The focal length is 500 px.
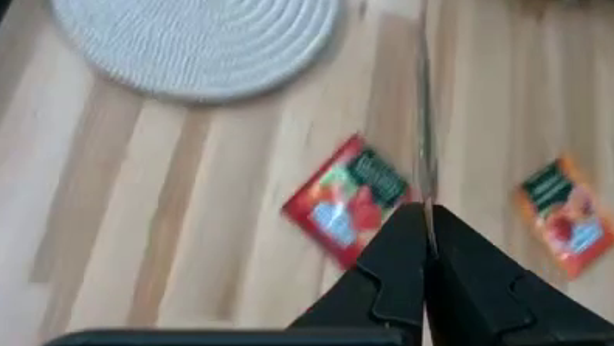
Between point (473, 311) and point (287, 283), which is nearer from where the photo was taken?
point (473, 311)

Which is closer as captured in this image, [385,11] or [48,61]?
[48,61]

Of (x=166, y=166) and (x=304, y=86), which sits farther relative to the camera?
(x=304, y=86)

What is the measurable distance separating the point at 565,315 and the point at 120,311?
0.944ft

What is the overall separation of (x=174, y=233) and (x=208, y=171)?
44 mm

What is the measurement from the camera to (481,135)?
37.2 centimetres

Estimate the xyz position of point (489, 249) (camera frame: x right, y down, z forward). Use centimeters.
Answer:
(3.0, 1.3, 8.0)

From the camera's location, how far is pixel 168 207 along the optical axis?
0.327m

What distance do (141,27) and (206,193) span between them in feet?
0.406

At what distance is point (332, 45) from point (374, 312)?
13.25 inches

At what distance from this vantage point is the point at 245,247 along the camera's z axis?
1.065 feet

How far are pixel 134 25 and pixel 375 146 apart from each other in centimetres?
18.4

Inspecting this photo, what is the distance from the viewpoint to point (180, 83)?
346 millimetres

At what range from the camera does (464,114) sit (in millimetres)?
375

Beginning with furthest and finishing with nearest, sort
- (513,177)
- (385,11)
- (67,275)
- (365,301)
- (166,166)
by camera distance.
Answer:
(385,11) → (513,177) → (166,166) → (67,275) → (365,301)

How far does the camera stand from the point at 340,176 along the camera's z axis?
343mm

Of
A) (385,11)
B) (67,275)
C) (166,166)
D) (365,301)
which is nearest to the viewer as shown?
(365,301)

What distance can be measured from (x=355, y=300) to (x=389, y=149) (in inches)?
11.77

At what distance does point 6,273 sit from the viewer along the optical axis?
0.305m

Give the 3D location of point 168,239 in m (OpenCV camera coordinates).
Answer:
(-0.081, 0.040, 0.321)

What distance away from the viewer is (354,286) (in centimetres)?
6.9

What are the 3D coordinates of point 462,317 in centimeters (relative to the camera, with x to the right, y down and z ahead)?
(2.3, 2.1, 7.2)

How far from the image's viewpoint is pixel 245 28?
14.39 inches
